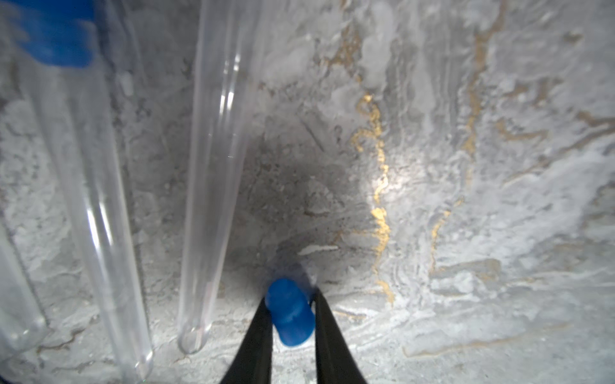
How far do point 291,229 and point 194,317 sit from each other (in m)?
0.067

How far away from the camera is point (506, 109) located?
6.0 centimetres

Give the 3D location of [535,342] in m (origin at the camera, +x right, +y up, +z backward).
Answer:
(0.105, -0.064, -0.096)

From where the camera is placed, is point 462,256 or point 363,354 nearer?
point 462,256

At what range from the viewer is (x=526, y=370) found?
0.338 feet

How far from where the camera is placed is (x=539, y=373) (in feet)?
0.339

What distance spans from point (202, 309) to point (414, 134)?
0.358 feet

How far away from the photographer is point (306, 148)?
68 mm

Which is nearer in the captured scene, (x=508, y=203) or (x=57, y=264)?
(x=508, y=203)

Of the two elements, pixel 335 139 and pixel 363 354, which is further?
pixel 363 354

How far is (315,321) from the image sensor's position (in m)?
0.085

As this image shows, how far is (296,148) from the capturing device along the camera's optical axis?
68 mm

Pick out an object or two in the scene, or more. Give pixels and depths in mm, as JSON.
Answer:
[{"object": "loose stopper", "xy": [289, 315], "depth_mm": 81}]

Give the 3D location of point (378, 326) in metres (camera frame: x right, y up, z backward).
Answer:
(0.036, -0.058, -0.096)

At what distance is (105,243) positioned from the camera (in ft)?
0.286

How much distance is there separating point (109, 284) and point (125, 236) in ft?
0.098

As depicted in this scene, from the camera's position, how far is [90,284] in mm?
97

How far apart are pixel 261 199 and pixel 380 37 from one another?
5.6 centimetres
